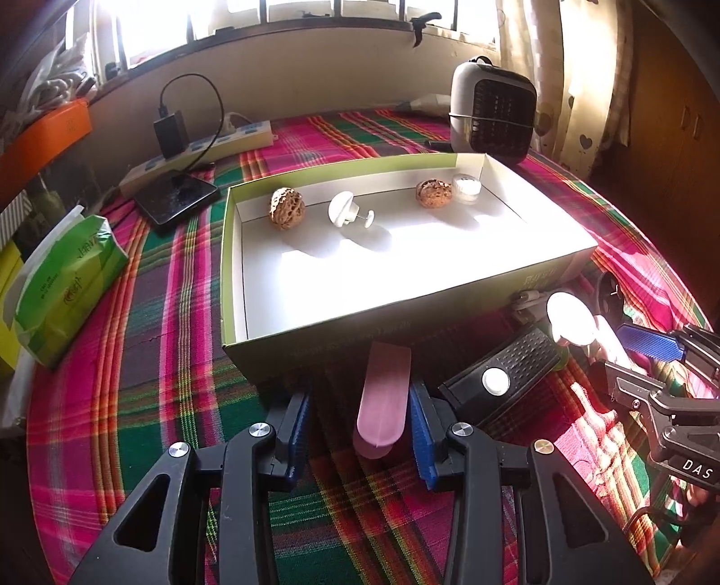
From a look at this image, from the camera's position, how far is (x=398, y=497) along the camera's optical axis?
0.312 feet

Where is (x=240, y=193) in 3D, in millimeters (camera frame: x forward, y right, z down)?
(187, -92, -87)

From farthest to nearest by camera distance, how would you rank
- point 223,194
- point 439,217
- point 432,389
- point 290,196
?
point 223,194, point 439,217, point 290,196, point 432,389

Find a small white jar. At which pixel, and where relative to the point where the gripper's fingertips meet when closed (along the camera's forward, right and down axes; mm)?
(466, 188), offset (83, 93, -137)

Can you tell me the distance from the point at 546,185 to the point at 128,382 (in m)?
0.465

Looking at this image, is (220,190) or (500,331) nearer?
(500,331)

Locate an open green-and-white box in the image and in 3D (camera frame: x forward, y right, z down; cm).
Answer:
[315,335], at (10.7, -1.7, 1.2)

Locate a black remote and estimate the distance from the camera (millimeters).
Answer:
(500, 374), 106 millimeters

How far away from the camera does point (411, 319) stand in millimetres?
121

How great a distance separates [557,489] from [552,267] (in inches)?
5.09

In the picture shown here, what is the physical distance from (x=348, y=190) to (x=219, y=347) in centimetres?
16.0

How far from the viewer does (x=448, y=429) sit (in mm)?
78

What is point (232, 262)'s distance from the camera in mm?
148

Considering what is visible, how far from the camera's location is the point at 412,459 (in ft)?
0.345

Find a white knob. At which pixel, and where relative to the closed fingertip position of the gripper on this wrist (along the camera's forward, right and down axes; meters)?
(343, 210), offset (0.051, -0.011, -0.100)

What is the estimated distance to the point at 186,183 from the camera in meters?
0.256

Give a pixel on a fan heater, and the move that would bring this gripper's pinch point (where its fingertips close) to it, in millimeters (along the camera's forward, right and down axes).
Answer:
[493, 110], offset (105, 155, -261)

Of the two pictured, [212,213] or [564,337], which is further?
[212,213]

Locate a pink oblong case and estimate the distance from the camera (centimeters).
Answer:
(383,405), 10.0 centimeters

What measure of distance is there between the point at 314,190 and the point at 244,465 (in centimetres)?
20.1

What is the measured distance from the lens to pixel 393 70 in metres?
0.422

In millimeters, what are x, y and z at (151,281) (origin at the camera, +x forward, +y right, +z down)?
(173, -164, -20)

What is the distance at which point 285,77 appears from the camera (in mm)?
376
